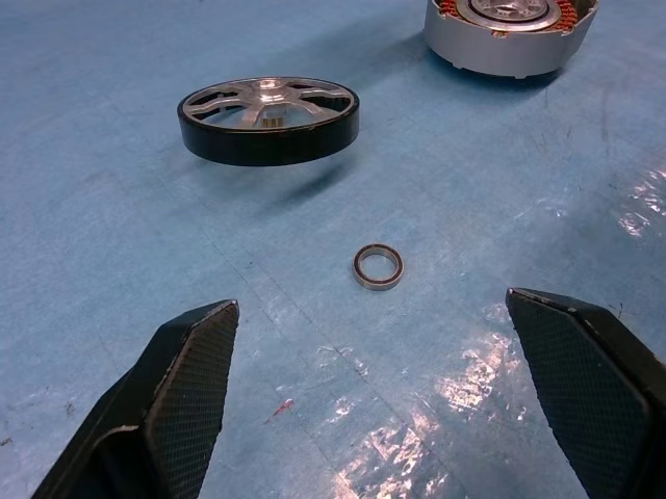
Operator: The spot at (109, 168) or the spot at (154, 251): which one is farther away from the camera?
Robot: spot at (109, 168)
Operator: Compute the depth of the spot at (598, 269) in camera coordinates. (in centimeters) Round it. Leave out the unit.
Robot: 16
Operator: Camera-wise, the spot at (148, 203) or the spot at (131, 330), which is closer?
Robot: spot at (131, 330)
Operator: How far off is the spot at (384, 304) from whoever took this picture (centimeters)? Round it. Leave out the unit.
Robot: 15
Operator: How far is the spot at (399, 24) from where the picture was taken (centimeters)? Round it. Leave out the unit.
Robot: 31
